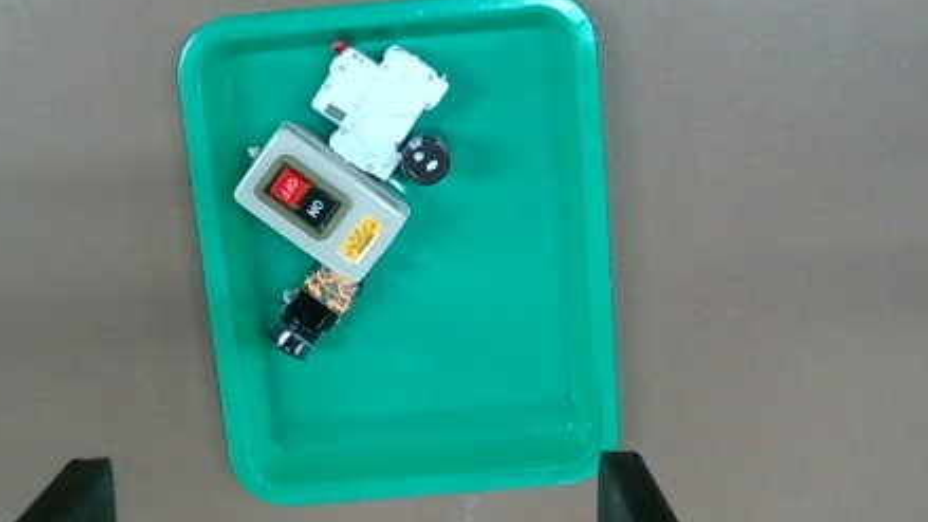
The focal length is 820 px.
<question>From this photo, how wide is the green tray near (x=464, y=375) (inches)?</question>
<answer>Maybe 10.2 in.</answer>
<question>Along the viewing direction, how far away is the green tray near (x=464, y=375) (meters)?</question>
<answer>The camera is 0.572 m from the green tray near (x=464, y=375).</answer>
